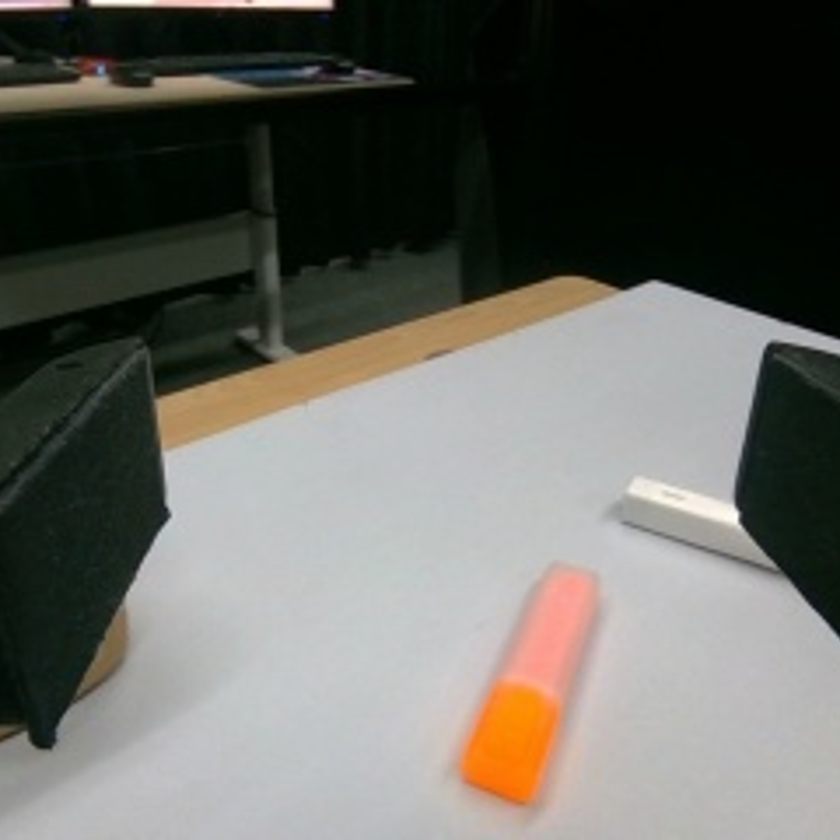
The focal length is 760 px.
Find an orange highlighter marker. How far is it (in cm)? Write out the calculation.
Pixel: (509, 743)
Opposite edges: (500, 669), (570, 692)
Apparent size = sqrt((570 - 500)^2 + (692 - 669)^2) = 74 px
Physical size: about 2.7 cm
Depth = focal length * physical size / apparent size = 760 * 2.7 / 74 = 27.7 cm
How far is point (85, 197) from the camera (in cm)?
194.6
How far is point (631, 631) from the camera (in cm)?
32.6
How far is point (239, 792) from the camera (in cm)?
25.7
